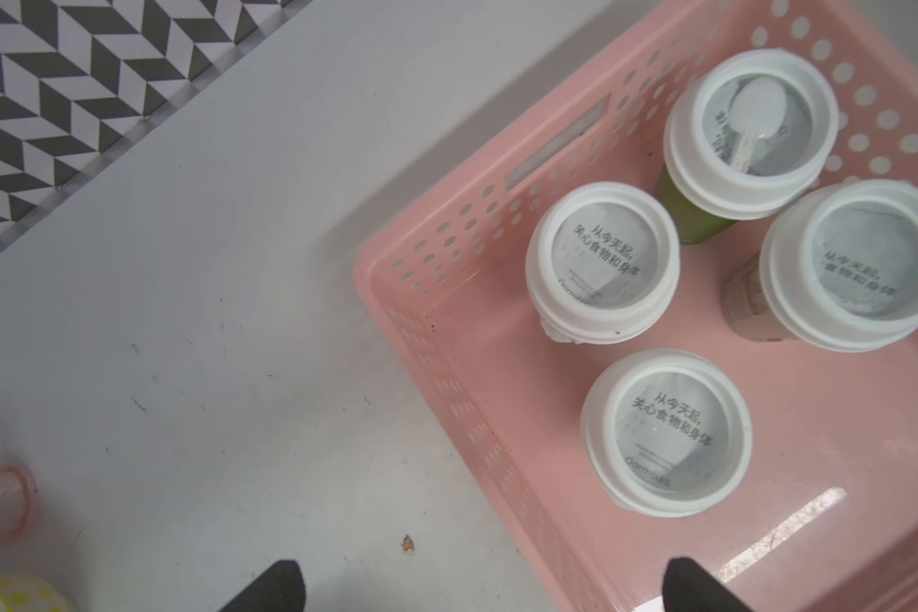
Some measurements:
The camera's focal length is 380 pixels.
Counting only the direction the gripper points, the pink basket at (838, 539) is ahead of the jaw tips by 8.5cm.
Counting only the direction the gripper points, the yogurt cup at (602, 256) is ahead of the jaw tips by 11.9cm.
The off-center distance of the pink basket from the gripper centerline is 22.2cm to the right.
The side-to-side move that centers the gripper on the yogurt cup at (602, 256) is 7.1cm to the right.
